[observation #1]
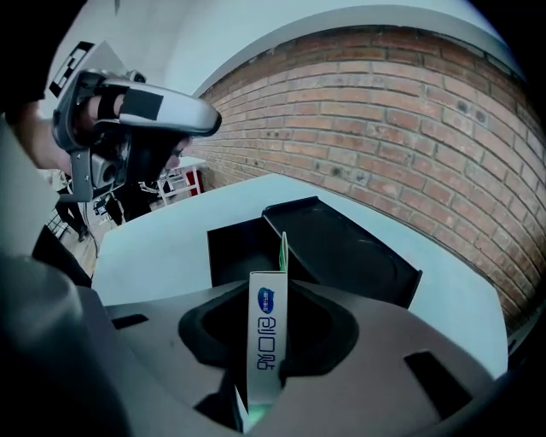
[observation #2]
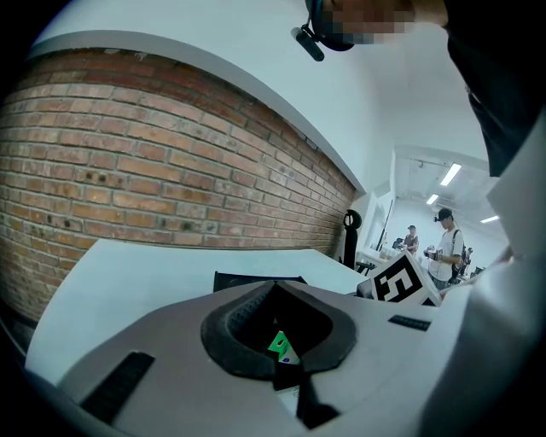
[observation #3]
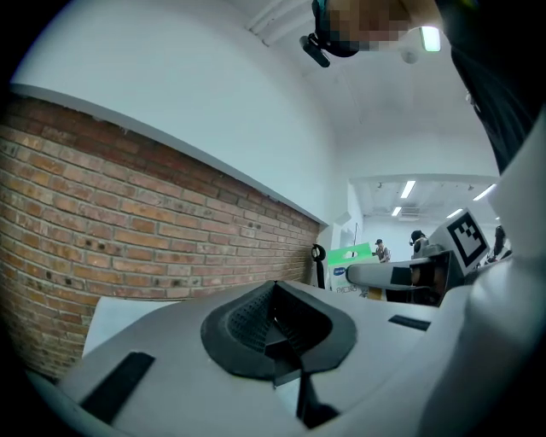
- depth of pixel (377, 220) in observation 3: 516.5 centimetres
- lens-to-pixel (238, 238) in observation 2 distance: 60.1 centimetres
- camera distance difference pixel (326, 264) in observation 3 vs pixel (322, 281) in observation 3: 40.5 centimetres
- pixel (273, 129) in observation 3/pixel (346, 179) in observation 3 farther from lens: Pixel (346, 179) in observation 3
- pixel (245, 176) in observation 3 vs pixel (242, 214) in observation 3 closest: Pixel (245, 176) in observation 3
